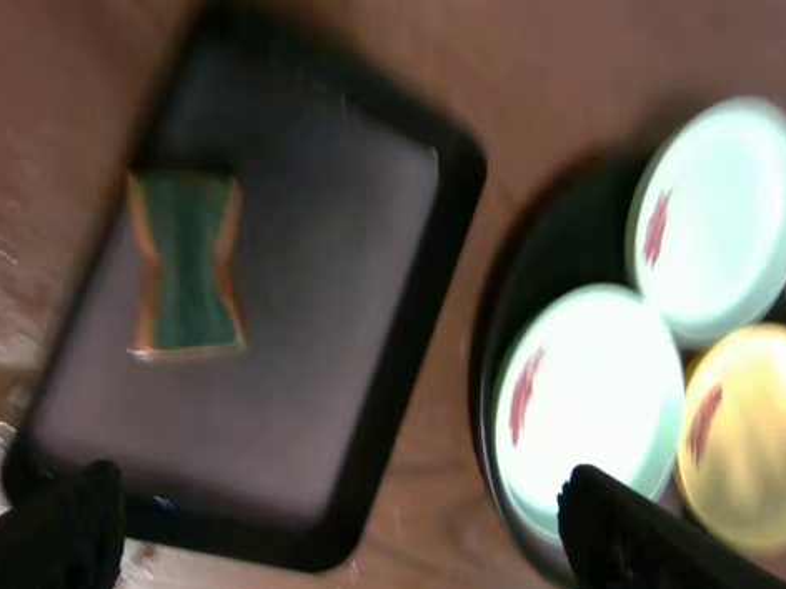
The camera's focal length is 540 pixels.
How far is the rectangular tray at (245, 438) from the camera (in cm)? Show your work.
Actual size ≈ 30.5 cm
Opposite edges: (163, 543), (364, 66)
Size in pixels = √((364 − 163)² + (543 − 66)²) = 518 px
Depth = focal length × actual size / size in pixels = 540 × 30.5 / 518 = 31.8 cm
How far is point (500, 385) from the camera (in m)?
0.37
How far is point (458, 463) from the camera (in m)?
0.37
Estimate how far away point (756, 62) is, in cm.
48.7
